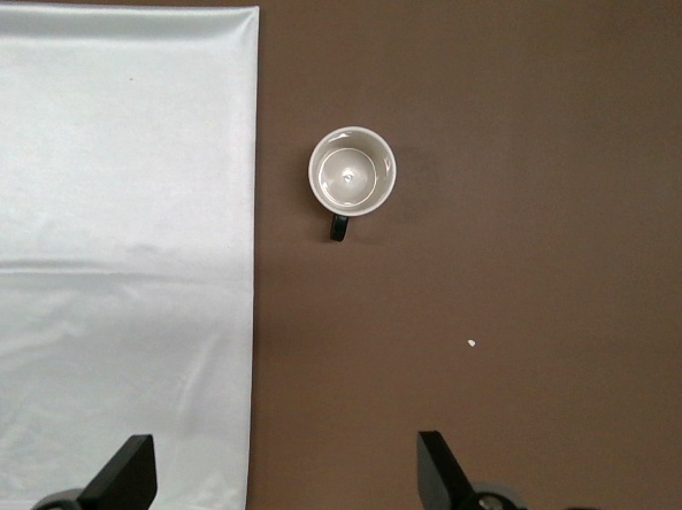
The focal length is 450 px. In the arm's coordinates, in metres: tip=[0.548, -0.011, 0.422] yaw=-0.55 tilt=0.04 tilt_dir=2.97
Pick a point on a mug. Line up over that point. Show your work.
Mug: pixel (353, 161)
Spot straight below the gripper: (318, 280)
Offset right in the picture ≈ 0.046 m
Offset up in the picture ≈ 0.151 m
Picture right, in the arm's axes = (cos(yaw), sin(yaw)) = (cos(-0.55), sin(-0.55)) = (0.853, -0.523)
Picture up, in the arm's axes = (-sin(yaw), cos(yaw)) = (0.523, 0.853)
Move = offset right × picture right + offset up × picture up = 0.046 × (0.853, -0.523) + 0.151 × (0.523, 0.853) = (0.118, 0.105) m
Target = tip + move = (0.548, -0.011) + (0.118, 0.105) = (0.666, 0.094) m
Length of the move = √(0.118² + 0.105²) = 0.158 m
Lined up to begin with (within 0.02 m)? 0.158 ≥ 0.02, so no
